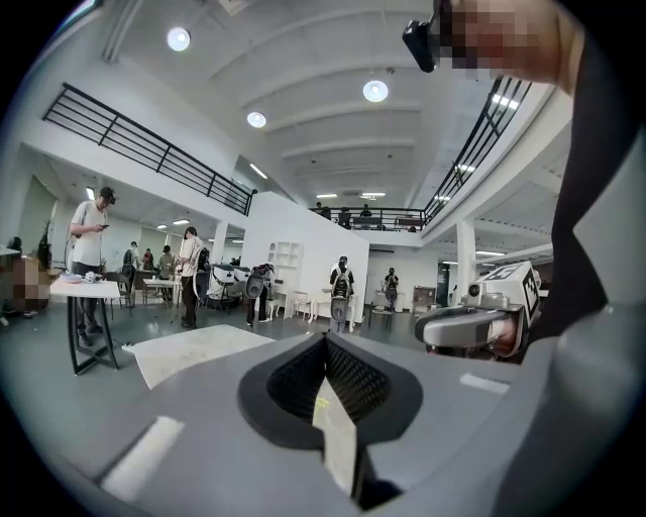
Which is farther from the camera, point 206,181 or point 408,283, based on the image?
point 408,283

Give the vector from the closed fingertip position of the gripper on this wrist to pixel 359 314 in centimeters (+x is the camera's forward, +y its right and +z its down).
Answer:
(327.6, 85.9, 126.6)

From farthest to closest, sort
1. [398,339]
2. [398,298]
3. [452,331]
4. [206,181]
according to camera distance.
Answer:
[398,298], [206,181], [398,339], [452,331]

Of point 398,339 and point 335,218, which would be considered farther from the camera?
point 335,218

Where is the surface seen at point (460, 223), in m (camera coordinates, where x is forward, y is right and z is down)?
(2.178, 2.510, -0.629)

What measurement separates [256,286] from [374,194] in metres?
6.908

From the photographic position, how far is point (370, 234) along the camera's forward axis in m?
4.811

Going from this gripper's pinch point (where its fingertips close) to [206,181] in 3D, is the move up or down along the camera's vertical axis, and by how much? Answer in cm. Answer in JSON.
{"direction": "up", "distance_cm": 208.8}

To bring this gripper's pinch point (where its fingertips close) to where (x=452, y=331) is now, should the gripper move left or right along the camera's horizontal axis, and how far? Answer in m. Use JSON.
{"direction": "right", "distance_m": 0.108}

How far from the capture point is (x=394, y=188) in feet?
21.995

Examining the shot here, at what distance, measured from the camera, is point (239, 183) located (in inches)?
236.57

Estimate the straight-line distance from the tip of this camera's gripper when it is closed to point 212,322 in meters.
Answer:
3.182

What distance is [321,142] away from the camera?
5028 millimetres

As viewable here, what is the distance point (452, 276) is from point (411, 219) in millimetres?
3031

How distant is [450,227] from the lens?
8.550 ft

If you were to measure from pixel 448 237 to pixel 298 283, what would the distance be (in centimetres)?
460.3

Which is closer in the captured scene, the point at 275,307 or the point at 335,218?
the point at 275,307

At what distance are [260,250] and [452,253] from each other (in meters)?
7.149

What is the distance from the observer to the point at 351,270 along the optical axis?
3593 millimetres

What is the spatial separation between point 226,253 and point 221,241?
11.467 ft

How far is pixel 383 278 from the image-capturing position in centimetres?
544.5

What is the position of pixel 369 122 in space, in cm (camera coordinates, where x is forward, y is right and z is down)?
(395.5, 157.0, -451.3)

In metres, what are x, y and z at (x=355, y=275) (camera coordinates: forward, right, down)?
(3.556, 0.786, 0.404)

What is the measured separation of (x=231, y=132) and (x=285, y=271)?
184.08 inches

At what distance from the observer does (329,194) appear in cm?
789.5

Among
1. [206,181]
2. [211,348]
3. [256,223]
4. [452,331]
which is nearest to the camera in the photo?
[452,331]

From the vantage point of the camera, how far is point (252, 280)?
2.689 m
